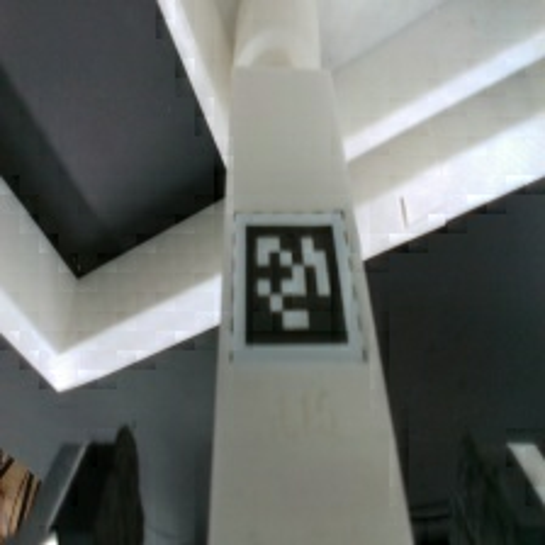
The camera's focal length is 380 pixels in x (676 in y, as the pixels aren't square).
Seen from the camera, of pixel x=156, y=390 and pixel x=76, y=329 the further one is pixel x=156, y=390.
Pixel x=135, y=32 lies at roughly 16.3 cm from the camera.
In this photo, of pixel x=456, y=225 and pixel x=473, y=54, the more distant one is pixel x=456, y=225.
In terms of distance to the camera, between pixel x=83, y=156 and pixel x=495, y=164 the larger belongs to pixel x=83, y=156.
